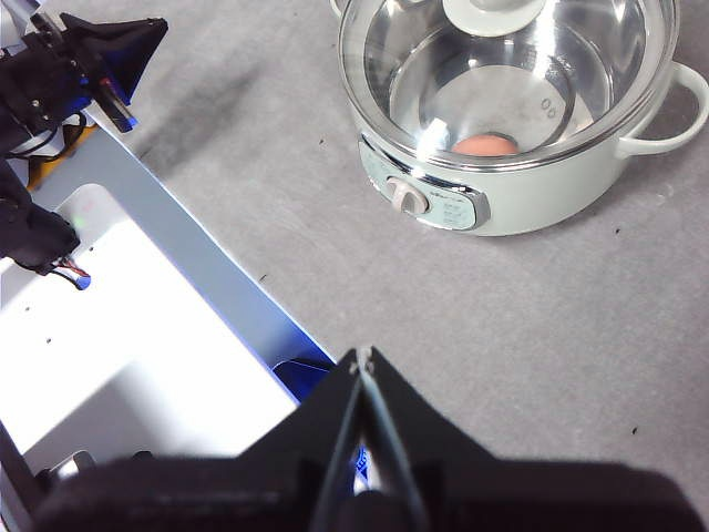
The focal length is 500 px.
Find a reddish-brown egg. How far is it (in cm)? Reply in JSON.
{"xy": [486, 145], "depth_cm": 45.2}
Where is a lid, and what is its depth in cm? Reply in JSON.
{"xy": [510, 67], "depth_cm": 47.5}
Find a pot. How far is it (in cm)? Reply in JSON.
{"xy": [521, 188], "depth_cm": 35.4}
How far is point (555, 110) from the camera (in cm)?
45.2
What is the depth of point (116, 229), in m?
0.540
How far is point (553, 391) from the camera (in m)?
0.408
